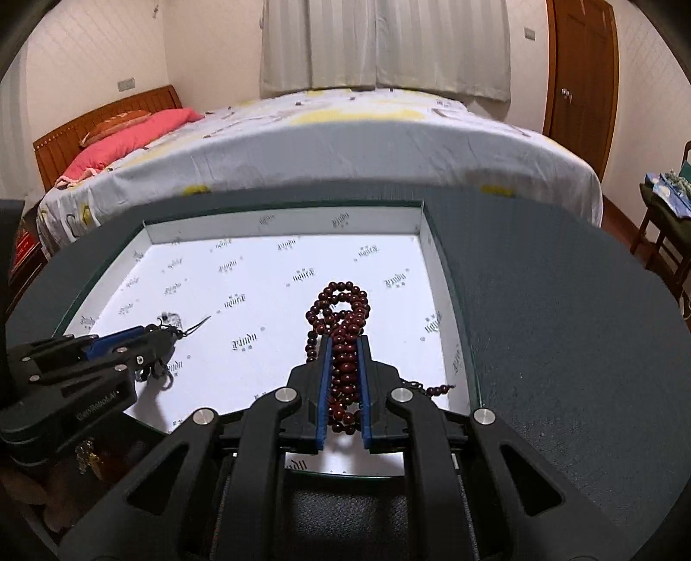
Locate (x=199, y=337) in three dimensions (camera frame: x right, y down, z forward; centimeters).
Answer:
(-10.5, 4.3, 16.9)

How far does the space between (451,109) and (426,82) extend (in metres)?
0.917

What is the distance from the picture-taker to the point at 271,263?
22.4 cm

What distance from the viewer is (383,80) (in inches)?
51.55

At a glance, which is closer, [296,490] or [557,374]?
[296,490]

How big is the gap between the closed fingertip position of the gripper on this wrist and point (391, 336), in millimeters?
43

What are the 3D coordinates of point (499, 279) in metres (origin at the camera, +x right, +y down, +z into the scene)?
(0.135, 0.001, 0.203)

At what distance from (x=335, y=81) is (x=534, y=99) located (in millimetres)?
1384

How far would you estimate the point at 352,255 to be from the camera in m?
0.224

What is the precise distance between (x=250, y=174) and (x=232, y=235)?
0.232 meters

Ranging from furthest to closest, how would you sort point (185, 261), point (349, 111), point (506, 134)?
point (349, 111)
point (506, 134)
point (185, 261)

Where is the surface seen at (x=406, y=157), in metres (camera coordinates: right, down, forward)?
(0.097, -0.191, 0.382)

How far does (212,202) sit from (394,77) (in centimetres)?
151.8

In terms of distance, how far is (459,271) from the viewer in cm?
21.5

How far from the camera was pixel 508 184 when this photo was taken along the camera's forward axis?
0.369 meters

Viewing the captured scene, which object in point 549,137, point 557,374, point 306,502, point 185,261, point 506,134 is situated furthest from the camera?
point 549,137

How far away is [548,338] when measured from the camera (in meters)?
0.152

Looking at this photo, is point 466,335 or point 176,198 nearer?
point 466,335

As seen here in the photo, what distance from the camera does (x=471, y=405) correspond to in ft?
0.329

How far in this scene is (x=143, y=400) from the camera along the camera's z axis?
12.8 centimetres

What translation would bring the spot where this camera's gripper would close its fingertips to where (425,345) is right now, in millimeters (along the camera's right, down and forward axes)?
(49, 5, 26)

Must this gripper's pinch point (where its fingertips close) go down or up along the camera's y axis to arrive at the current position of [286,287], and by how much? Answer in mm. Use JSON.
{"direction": "up", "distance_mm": 30}

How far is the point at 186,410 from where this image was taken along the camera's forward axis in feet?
0.416

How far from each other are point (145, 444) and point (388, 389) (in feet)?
0.491

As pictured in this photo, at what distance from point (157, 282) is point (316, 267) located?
0.540 ft

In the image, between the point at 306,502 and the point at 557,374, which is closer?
the point at 306,502

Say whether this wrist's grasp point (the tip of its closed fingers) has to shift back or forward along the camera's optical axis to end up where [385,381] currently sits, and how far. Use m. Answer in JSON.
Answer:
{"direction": "back", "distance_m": 0.047}
